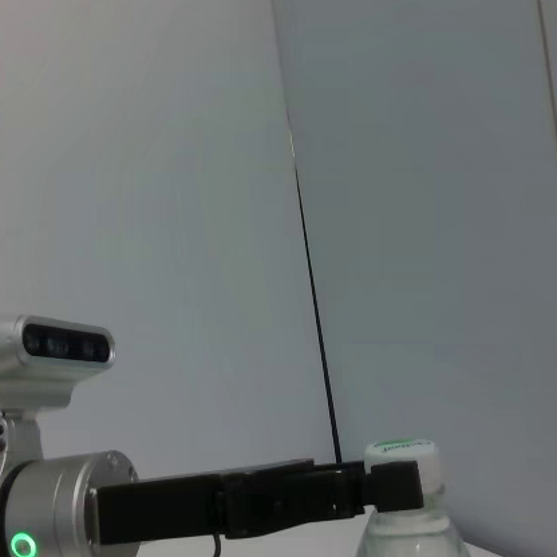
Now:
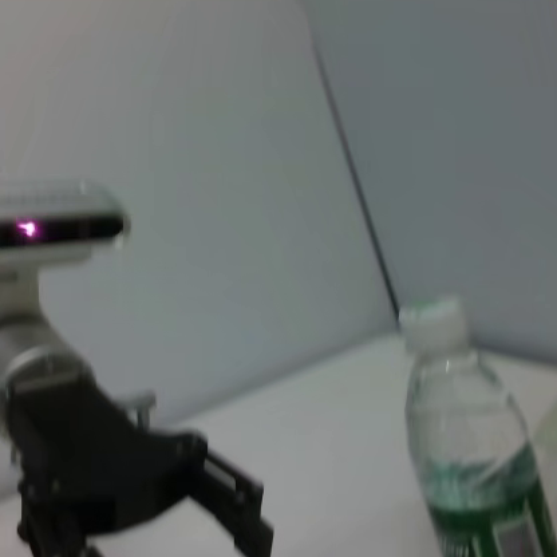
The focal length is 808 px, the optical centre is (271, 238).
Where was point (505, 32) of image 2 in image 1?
[493, 182]
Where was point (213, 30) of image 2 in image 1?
[194, 136]
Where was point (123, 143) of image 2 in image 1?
[79, 235]
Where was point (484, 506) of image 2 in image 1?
out of view
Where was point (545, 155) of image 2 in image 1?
[521, 315]
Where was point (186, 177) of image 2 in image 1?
[140, 281]
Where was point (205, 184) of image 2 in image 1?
[159, 291]
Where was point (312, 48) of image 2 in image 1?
[292, 172]
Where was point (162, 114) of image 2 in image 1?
[126, 211]
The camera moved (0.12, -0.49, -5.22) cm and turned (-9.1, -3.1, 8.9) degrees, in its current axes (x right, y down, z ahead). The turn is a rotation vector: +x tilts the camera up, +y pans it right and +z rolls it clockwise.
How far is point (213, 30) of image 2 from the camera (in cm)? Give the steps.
Match in image 1: (194, 136)
Lens distortion: small
With the camera's turn undone = (194, 136) rotated by (9.1, 3.1, -8.9) degrees = (211, 13)
Parallax in y = 13 − 30 = -17 px
Pixels from centre = 13 − 238 = -225 px
Depth = (focal length × move down − pixels from centre × move ahead) ÷ parallax = (808 × (-0.49) − (-225) × (-5.22)) ÷ (-17) = (-395.92 − 1174.5) ÷ (-17) = -1570.42 ÷ (-17) = 92.4 cm
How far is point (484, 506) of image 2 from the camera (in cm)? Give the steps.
Match in image 1: out of view, so can't triangulate
Depth by eye ≈ 38.8 cm
